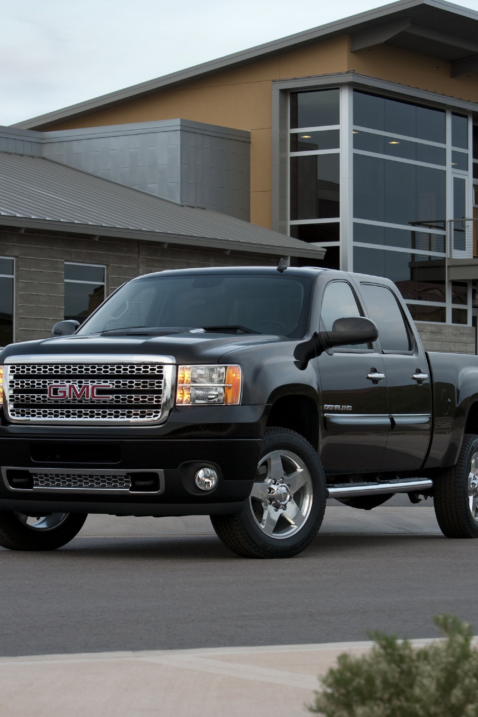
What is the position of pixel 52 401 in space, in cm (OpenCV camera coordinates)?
(-124, 29, 941)

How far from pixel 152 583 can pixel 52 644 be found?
2.19 m

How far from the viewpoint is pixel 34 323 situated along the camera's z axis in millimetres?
29686

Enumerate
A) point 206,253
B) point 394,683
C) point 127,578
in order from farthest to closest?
point 206,253, point 127,578, point 394,683

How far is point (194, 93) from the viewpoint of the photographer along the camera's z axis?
40.5 metres

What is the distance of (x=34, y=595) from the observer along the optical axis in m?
7.83

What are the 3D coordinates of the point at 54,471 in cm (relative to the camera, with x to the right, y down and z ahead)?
(-121, 75, 926)

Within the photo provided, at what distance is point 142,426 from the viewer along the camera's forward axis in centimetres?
913

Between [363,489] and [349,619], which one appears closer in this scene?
[349,619]

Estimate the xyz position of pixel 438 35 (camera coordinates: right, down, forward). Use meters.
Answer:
(5.44, -8.81, 38.41)

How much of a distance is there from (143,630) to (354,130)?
31330 millimetres

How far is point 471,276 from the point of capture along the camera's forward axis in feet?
130

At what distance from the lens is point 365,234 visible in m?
37.4

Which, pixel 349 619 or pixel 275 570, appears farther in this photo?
pixel 275 570

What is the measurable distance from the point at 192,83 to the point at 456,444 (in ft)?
99.3

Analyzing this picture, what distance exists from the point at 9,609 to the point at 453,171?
34668 mm

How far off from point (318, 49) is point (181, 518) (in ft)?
87.0

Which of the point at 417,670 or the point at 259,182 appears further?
the point at 259,182

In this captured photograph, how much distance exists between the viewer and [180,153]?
3680 cm

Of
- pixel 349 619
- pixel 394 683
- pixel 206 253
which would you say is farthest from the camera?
pixel 206 253

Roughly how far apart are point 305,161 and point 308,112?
52.3 inches

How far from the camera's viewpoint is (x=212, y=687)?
5.03 meters

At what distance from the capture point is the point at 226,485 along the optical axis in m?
9.03
